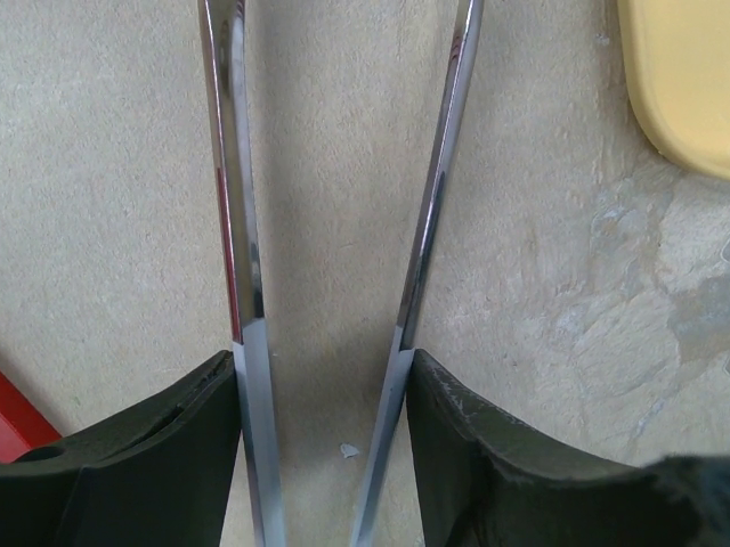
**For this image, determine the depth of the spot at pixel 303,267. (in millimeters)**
147 mm.

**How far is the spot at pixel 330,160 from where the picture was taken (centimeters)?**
14.1 cm.

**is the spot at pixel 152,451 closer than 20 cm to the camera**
Yes.

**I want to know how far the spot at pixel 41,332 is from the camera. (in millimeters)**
146 mm.

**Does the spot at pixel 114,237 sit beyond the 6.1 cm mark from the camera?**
Yes.

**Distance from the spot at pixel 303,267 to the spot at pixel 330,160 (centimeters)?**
3.2 cm.

